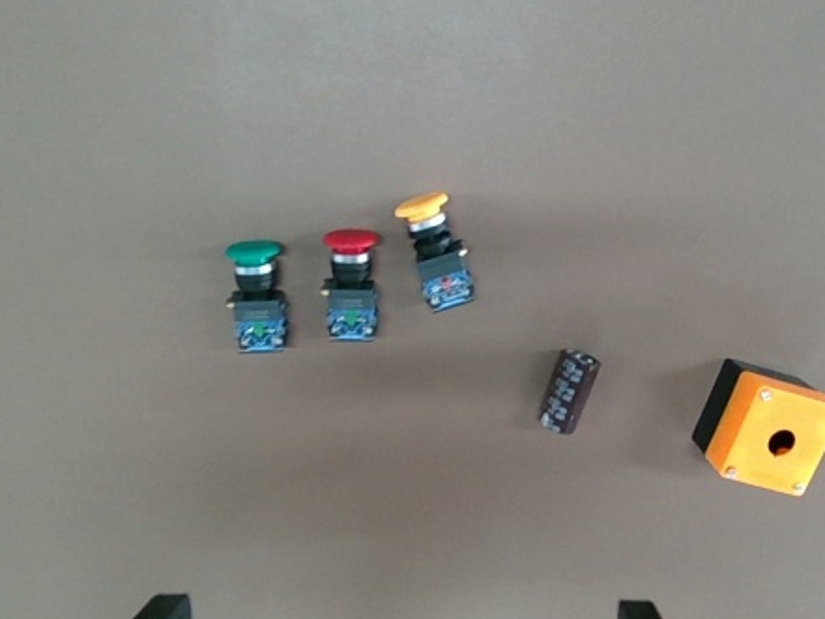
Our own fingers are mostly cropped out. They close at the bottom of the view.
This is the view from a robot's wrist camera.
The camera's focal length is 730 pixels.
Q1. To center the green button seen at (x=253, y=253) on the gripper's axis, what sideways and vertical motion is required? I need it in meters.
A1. It's 0.130 m left and 0.090 m up in the gripper's frame.

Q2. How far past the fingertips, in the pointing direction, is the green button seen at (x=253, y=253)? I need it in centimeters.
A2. I'd say 35.8 cm.

